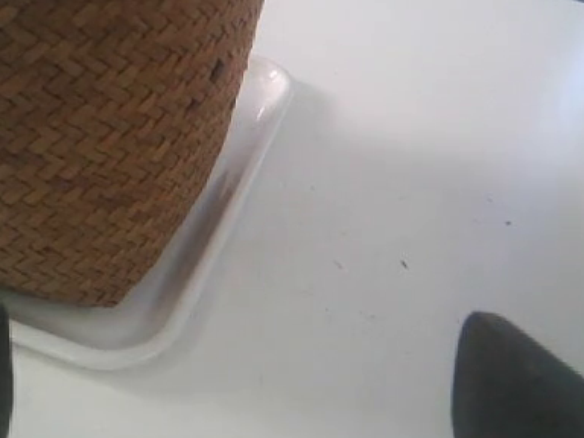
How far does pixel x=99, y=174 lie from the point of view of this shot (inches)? I'd say 10.0 in.
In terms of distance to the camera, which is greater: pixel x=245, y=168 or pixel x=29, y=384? Pixel x=245, y=168.
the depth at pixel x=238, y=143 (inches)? It's about 17.0 in away.
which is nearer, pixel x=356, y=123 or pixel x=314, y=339 That's pixel x=314, y=339.
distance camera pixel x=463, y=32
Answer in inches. About 24.2 in from the camera.
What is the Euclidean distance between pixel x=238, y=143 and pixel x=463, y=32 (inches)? Looks like 10.7 in.
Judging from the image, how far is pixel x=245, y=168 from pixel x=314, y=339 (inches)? I get 4.8 in.
